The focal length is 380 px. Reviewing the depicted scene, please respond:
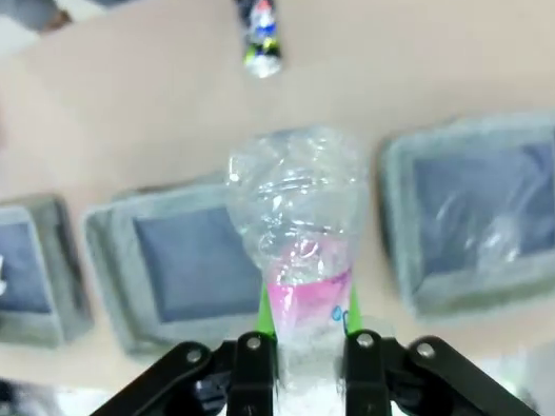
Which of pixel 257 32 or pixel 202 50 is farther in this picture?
pixel 202 50

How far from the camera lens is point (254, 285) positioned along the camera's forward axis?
50.8 cm

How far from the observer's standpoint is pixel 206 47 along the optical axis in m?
0.465

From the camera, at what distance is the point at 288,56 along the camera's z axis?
457 millimetres

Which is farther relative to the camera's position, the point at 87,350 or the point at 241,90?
the point at 87,350

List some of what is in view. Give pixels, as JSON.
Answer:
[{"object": "clear bottle", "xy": [302, 213]}]

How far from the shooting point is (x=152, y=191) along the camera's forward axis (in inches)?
19.85

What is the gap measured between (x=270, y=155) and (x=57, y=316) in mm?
481

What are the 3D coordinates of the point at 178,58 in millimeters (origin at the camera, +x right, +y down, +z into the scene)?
(-130, -196, 471)

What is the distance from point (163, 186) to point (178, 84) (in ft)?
0.448

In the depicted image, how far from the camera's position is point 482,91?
1.429 feet

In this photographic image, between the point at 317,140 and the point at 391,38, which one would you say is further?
the point at 391,38

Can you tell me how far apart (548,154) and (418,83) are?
0.679ft

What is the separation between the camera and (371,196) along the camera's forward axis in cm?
47.3

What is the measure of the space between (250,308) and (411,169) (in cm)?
27.8

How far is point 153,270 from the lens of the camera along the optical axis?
0.518m

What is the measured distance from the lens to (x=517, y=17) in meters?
0.409

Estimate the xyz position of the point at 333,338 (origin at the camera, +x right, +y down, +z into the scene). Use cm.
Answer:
(1.7, 4.0, 11.4)
